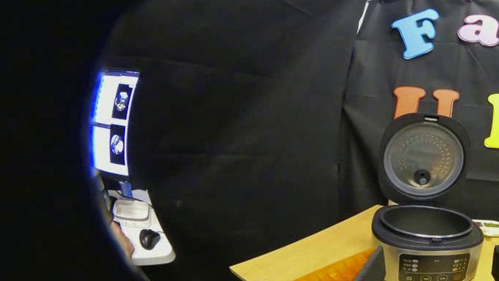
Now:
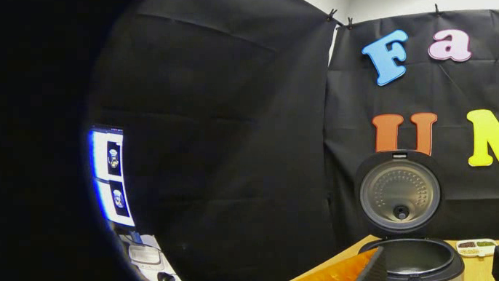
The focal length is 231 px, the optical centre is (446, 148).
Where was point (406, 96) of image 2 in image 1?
[430, 72]
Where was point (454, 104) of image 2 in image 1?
[477, 85]
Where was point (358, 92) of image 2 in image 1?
[384, 63]
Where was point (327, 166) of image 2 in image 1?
[342, 133]
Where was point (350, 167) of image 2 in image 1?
[365, 134]
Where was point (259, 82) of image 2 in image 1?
[286, 43]
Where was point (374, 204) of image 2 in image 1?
[396, 167]
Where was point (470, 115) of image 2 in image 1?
[491, 98]
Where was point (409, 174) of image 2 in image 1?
[436, 139]
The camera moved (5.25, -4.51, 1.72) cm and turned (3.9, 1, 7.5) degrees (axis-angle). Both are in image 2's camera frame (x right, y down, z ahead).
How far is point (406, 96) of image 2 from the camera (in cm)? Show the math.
In image 1: (430, 72)
Lens distortion: too large to triangulate
Depth ≈ 108.1 cm
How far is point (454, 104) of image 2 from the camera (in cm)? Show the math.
In image 1: (477, 85)
Lens distortion: too large to triangulate
Depth ≈ 104.8 cm
